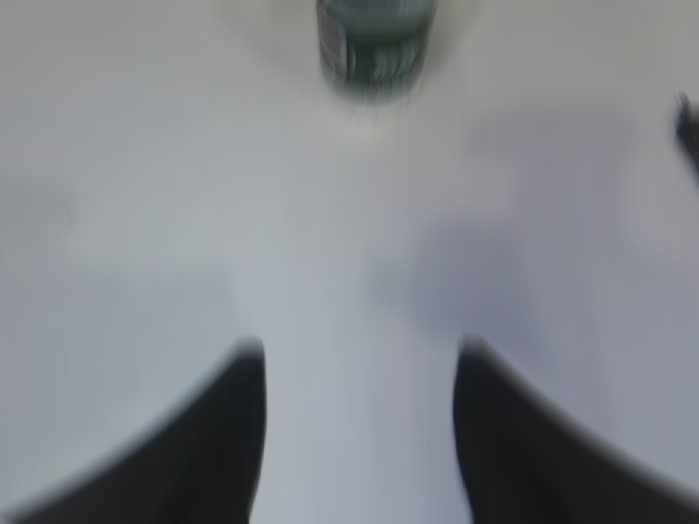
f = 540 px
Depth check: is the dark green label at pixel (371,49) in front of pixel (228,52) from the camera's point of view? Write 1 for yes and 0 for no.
1
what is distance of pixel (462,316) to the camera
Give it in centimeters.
29.3
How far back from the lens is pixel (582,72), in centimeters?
33.7
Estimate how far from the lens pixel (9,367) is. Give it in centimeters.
28.5
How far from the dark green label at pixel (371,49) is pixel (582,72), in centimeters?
15.4
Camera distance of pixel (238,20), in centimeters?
34.6
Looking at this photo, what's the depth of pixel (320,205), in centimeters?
31.1
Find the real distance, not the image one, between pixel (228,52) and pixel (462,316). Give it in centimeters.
21.6
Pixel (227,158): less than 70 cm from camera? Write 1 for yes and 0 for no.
1
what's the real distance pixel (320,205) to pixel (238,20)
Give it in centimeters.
13.7
